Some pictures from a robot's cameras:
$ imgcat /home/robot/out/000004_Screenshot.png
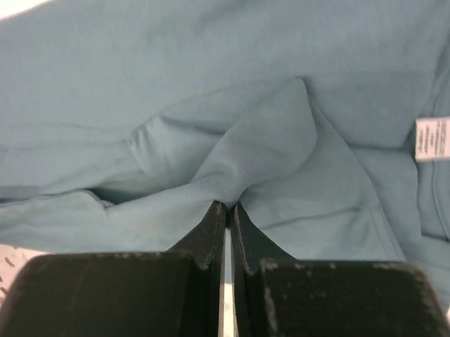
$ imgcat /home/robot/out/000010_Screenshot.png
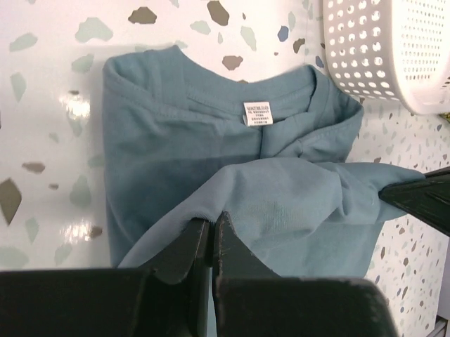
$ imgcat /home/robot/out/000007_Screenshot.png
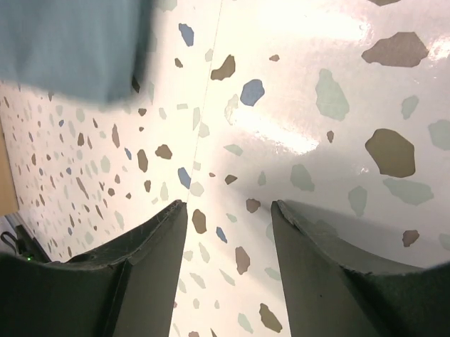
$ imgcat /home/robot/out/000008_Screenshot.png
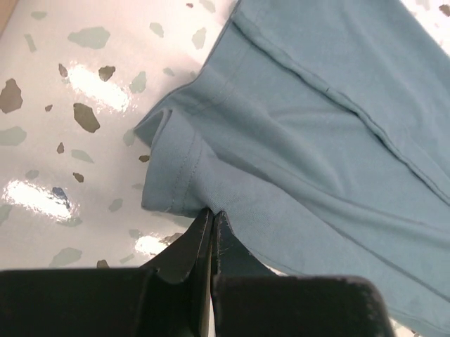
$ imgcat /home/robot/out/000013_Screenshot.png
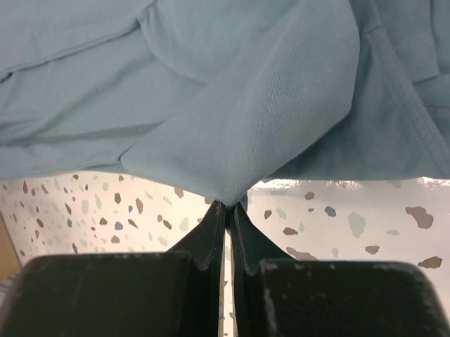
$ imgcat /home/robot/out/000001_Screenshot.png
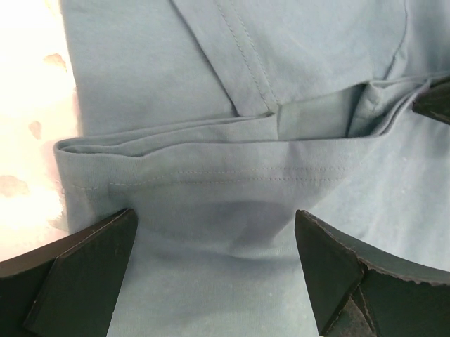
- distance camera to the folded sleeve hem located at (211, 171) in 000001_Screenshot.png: 0.151 m
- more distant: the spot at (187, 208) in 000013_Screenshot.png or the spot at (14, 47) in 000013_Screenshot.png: The spot at (14, 47) in 000013_Screenshot.png
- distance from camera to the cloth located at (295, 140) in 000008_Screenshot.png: 0.224 m
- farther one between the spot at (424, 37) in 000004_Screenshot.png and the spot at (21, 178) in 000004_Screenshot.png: The spot at (21, 178) in 000004_Screenshot.png
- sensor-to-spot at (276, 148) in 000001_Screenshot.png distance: 0.161 m
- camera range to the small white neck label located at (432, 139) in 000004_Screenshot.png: 0.174 m
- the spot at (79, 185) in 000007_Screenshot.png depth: 0.324 m
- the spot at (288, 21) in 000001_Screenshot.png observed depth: 0.149 m
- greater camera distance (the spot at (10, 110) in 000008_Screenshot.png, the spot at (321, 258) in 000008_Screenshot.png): The spot at (321, 258) in 000008_Screenshot.png
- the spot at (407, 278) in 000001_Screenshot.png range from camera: 0.061 m
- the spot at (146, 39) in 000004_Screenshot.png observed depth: 0.214 m
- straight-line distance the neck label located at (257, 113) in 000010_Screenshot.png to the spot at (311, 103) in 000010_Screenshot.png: 0.073 m
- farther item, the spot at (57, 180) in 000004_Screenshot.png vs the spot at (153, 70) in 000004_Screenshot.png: The spot at (57, 180) in 000004_Screenshot.png
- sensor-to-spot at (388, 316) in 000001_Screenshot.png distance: 0.064 m
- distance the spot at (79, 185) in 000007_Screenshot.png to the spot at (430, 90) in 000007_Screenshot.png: 0.334 m
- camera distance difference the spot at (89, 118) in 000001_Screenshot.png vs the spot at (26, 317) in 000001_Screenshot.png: 0.063 m
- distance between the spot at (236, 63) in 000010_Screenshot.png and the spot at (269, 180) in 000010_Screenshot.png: 0.110 m
